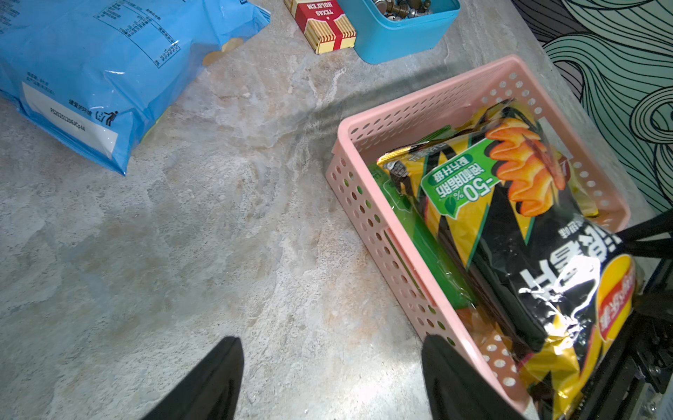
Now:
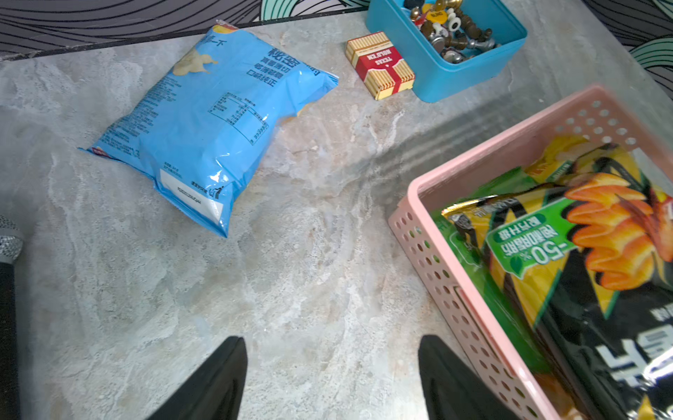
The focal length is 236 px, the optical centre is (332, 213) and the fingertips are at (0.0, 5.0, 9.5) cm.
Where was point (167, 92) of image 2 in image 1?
out of view
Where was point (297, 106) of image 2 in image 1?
[220, 37]
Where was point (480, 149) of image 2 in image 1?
[414, 97]
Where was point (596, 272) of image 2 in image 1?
[516, 202]
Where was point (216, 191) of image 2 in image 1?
[106, 117]
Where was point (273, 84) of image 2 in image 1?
[186, 1]
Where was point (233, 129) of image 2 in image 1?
[130, 42]
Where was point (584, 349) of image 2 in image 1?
[509, 277]
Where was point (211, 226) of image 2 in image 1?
[103, 161]
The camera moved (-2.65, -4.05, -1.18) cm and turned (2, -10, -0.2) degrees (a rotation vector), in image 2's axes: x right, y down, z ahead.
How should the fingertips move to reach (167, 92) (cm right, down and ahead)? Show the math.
Same point in image 1: out of view, so can't triangulate
Depth ~ 22.7 cm
Right of the camera ~ -15.8 cm
Down from the camera ~ -10.9 cm
Offset = (right, down, depth) - fingertips = (-15.8, -10.9, 22.7) - (0.0, 5.0, 9.5) = (-15.8, -15.9, 13.2) cm
Between the fingers? no
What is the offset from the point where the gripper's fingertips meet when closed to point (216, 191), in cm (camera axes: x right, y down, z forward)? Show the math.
Same point in image 1: (106, 117)
Lens distortion: small
Without the rotation = (106, 117) rotated by (-2, 10, 0.2) degrees = (177, 138)
Shift in y = 138 - 191 = -53 px
Pixels from centre = 138 - 213 = -75 px
Depth = (focal length * move down - pixels from centre * move ahead) / shift = (236 * (-4.05) - (-75) * (-1.18)) / (-53) = (-955.8 - 88.5) / (-53) = -1044.3 / (-53) = 19.7 cm
Right of the camera = (x - centre x) * depth / focal length = (216 - 332) * 19.7 / 236 = -9.7 cm
Down from the camera = (y - centre y) * depth / focal length = (191 - 213) * 19.7 / 236 = -1.8 cm
Offset = (right, down, depth) - fingertips = (-9.7, -1.8, 19.7) - (0.0, 5.0, 9.5) = (-9.7, -6.8, 10.2) cm
Between the fingers? no
